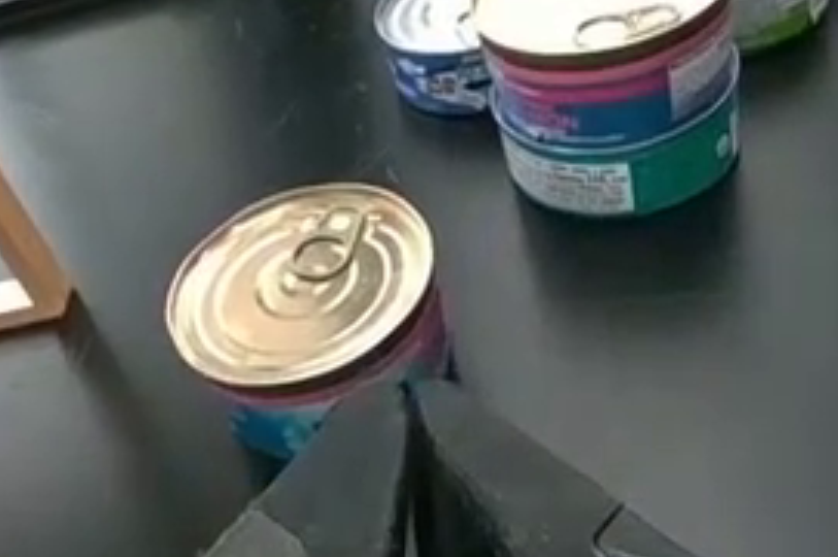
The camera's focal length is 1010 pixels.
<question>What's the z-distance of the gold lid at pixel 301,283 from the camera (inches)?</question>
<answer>Around 12.3 inches.</answer>
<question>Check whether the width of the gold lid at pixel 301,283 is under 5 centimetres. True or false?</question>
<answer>False</answer>
